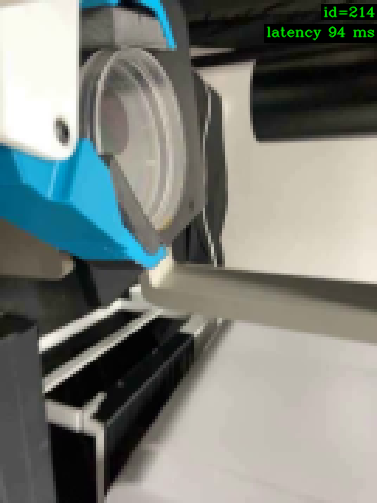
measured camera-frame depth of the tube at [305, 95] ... 0.167 m
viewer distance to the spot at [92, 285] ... 0.197 m
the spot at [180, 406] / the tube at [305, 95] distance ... 0.242 m
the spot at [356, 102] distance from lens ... 0.160 m
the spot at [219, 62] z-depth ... 0.826 m
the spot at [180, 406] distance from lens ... 0.288 m
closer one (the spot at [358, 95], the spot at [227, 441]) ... the spot at [358, 95]
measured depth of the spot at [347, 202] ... 0.802 m
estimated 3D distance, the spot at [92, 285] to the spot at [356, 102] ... 0.160 m
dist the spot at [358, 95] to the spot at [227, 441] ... 0.228 m
